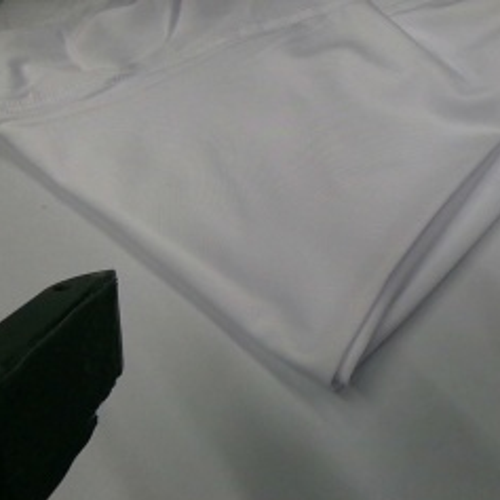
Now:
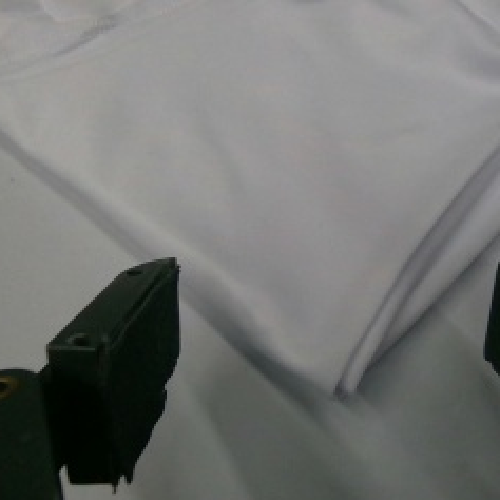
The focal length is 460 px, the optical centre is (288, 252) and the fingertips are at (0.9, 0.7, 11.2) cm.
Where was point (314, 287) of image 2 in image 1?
[310, 297]
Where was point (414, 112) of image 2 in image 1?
[394, 149]
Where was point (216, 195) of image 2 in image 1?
[225, 219]
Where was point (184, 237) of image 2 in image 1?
[200, 256]
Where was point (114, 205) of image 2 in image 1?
[138, 229]
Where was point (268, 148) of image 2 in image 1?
[270, 179]
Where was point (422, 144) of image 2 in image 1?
[401, 176]
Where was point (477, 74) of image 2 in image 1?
[448, 116]
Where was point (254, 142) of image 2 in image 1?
[257, 174]
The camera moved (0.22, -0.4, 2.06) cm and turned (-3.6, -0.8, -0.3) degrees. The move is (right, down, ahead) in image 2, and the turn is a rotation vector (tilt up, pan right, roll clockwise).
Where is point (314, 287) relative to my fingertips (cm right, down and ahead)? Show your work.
Match in image 1: (310, 297)
Lens distortion: small
Without the rotation = (310, 297) rotated by (3.6, 0.8, 0.3) degrees = (316, 268)
Disparity in y = 268 − 287 = -19 px
Pixels from centre = 268 − 252 = 16 px
Depth = (focal length × move down − pixels from centre × move ahead) ÷ disparity = (460 × (-0.4) − 16 × 2.06) ÷ (-19) = (-184 − 32.96) ÷ (-19) = -216.96 ÷ (-19) = 11.4 cm
Right of the camera = (x − centre x) × depth ÷ focal length = (314 − 288) × 11.4 ÷ 460 = 0.6 cm
Down from the camera = (y − centre y) × depth ÷ focal length = (287 − 252) × 11.4 ÷ 460 = 0.9 cm
Offset = (right, down, depth) − fingertips = (0.6, 0.9, 11.4) − (0.9, 0.7, 11.2) = (-0.3, 0.2, 0.2) cm
Between the fingers? yes
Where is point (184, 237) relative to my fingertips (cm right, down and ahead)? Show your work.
Match in image 1: (200, 256)
Lens distortion: small
Without the rotation = (200, 256) rotated by (3.6, 0.8, 0.3) degrees = (207, 227)
Disparity in x = 207 − 184 = 23 px
Pixels from centre = 207 − 288 = -81 px
Depth = (focal length × move right − pixels from centre × move ahead) ÷ disparity = (460 × 0.22 − (-81) × 2.06) ÷ 23 = (101.2 − (-166.86)) ÷ 23 = 268.06 ÷ 23 = 11.7 cm
Right of the camera = (x − centre x) × depth ÷ focal length = (184 − 288) × 11.7 ÷ 460 = -2.6 cm
Down from the camera = (y − centre y) × depth ÷ focal length = (237 − 252) × 11.7 ÷ 460 = -0.4 cm
Offset = (right, down, depth) − fingertips = (-2.6, -0.4, 11.7) − (0.9, 0.7, 11.2) = (-3.5, -1.1, 0.5) cm
Between the fingers? maybe
